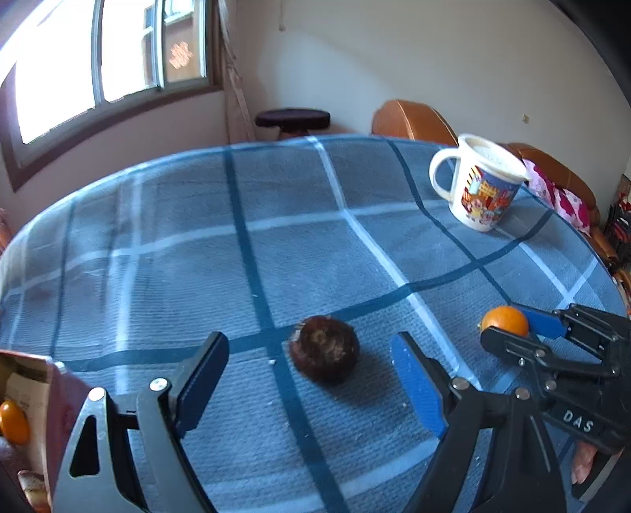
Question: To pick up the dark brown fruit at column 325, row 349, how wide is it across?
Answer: To fit around the dark brown fruit at column 325, row 349, the fingers should spread 3.8 cm.

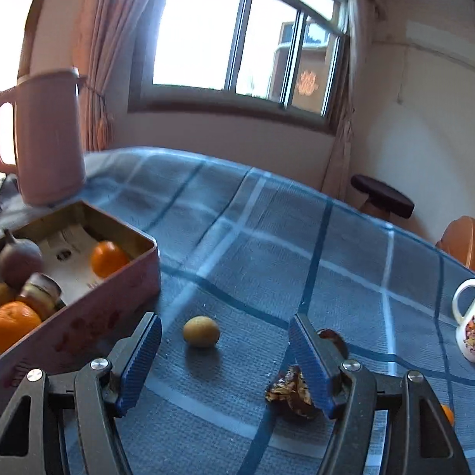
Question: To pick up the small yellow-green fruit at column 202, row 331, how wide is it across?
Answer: To fit around the small yellow-green fruit at column 202, row 331, the fingers should spread 2.8 cm.

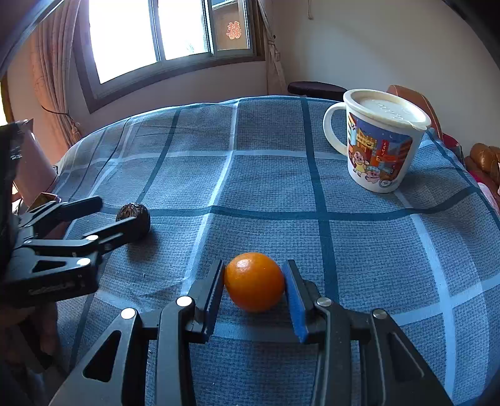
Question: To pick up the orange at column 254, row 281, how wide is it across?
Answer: To fit around the orange at column 254, row 281, the fingers should spread 3.3 cm.

